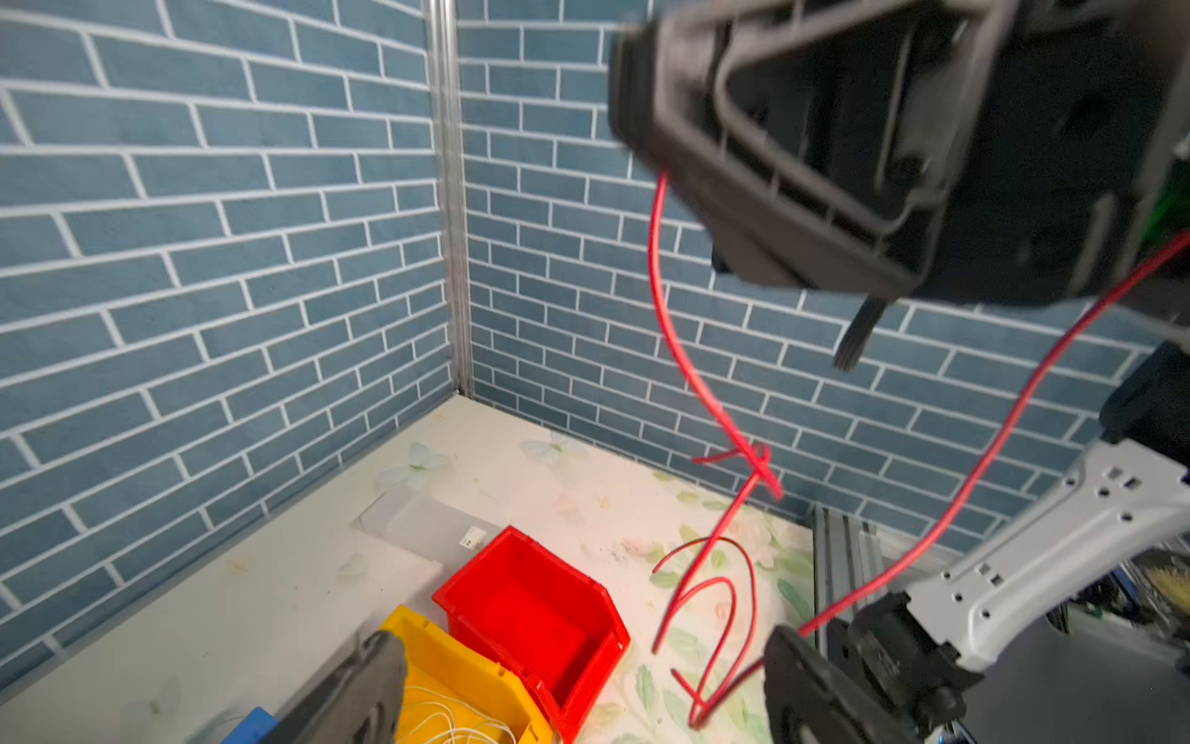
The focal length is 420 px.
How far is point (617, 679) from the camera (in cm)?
44.8
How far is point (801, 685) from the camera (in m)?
0.075
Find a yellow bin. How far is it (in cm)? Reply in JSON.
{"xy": [448, 670], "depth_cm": 39.9}
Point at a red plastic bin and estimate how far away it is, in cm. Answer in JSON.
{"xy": [530, 613], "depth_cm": 49.4}
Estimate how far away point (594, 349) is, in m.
0.745
